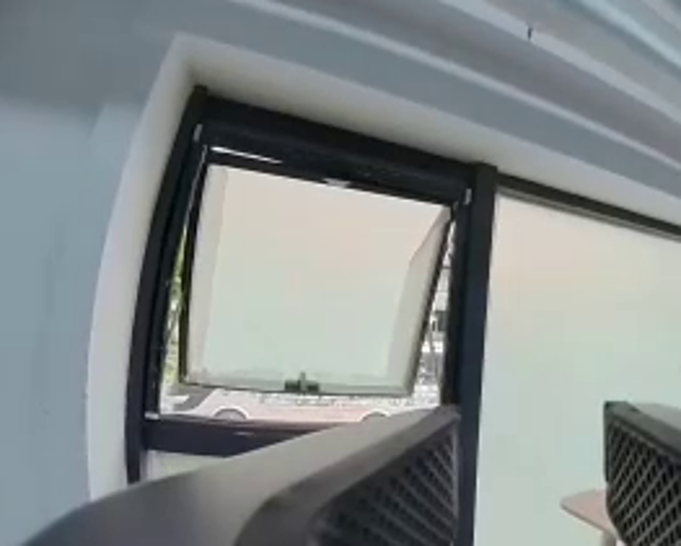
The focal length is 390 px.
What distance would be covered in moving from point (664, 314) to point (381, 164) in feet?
4.982

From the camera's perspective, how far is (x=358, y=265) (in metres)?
1.427

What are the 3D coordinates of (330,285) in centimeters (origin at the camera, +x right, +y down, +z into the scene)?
(-3.6, 4.4, 143.2)

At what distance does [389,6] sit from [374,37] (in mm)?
101

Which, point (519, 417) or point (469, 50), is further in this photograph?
point (519, 417)

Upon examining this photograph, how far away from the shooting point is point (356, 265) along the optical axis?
142.6cm

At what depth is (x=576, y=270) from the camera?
1373 millimetres

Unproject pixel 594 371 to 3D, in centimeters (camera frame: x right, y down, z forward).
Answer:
(98.3, 44.5, 135.6)

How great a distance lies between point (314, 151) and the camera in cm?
120.0

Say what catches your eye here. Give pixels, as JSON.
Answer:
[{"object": "window", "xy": [312, 304]}]

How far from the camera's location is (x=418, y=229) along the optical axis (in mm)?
1408

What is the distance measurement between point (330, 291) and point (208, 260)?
0.410m

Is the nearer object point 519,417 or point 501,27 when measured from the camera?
point 501,27

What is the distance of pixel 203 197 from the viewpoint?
131.6 centimetres

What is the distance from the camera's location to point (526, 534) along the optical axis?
1278mm

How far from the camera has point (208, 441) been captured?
112.0 centimetres

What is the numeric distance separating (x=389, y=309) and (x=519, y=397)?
1.880ft

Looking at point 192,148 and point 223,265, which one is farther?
point 223,265
